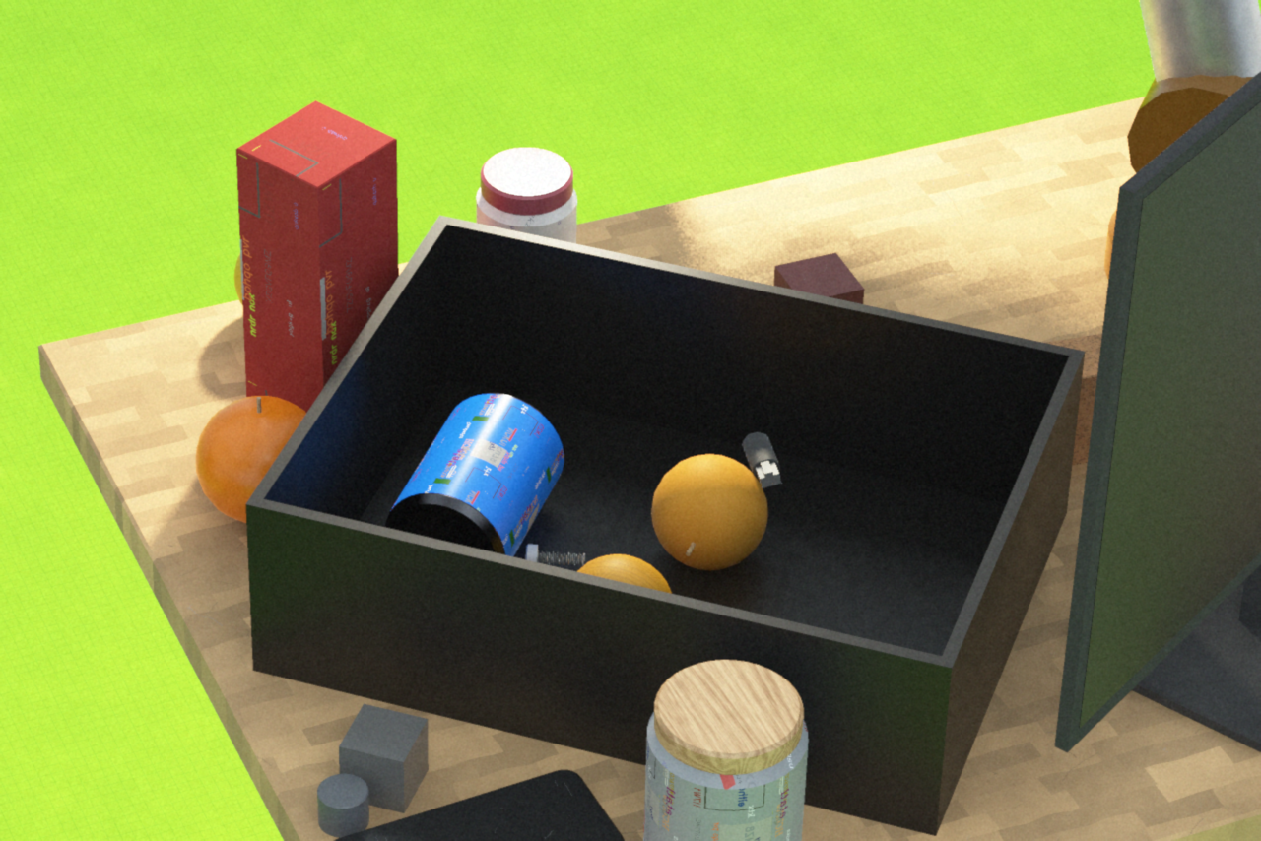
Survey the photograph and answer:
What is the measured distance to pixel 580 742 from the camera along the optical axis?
2229 millimetres

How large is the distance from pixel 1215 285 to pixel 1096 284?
1.994 ft

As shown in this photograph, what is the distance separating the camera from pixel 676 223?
2.648m

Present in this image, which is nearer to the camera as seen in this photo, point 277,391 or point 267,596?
point 267,596

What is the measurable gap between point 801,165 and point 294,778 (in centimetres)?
207.7

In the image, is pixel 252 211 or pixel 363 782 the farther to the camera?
pixel 252 211

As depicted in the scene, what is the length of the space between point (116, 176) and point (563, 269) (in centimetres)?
181.1

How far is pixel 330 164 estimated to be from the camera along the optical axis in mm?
2346

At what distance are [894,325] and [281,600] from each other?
40.1cm

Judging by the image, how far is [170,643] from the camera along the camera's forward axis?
11.704 feet

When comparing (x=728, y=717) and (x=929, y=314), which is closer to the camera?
(x=728, y=717)

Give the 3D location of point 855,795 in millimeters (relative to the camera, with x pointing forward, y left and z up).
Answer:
(2185, -122, -203)

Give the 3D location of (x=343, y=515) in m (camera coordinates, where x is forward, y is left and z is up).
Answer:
(2.355, 0.168, -0.056)

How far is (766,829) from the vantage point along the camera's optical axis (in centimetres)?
210.0

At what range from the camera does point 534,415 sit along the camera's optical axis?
7.740 feet

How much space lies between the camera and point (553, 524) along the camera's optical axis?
2387mm

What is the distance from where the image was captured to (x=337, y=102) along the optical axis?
4.277 meters
